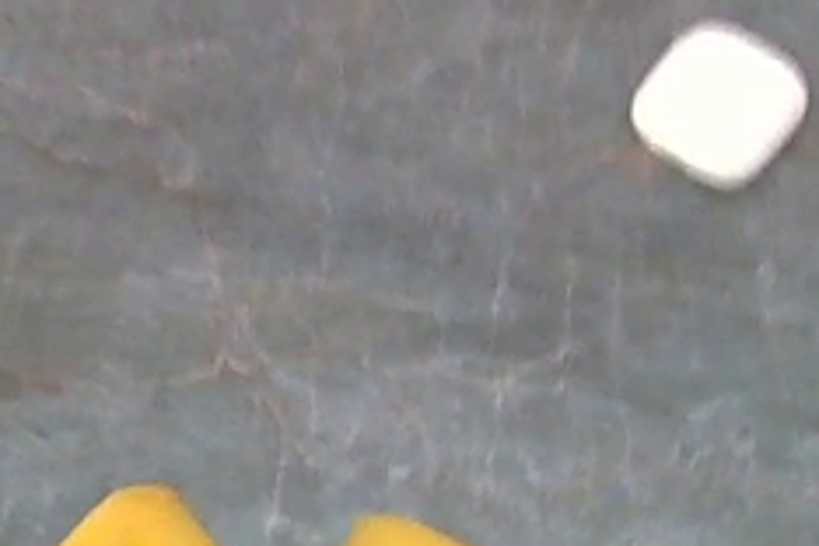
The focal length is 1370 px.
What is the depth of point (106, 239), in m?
0.46
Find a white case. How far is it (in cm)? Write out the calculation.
Position in the image: (719, 103)
Edge pixels: (656, 64), (786, 146)
Size in the image = √((786 - 656)² + (146 - 64)²) = 154 px
Actual size ≈ 4.6 cm
Depth = focal length · actual size / size in the image = 1370 · 4.6 / 154 = 40.9 cm
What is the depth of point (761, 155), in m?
0.41
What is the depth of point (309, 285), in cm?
43.7
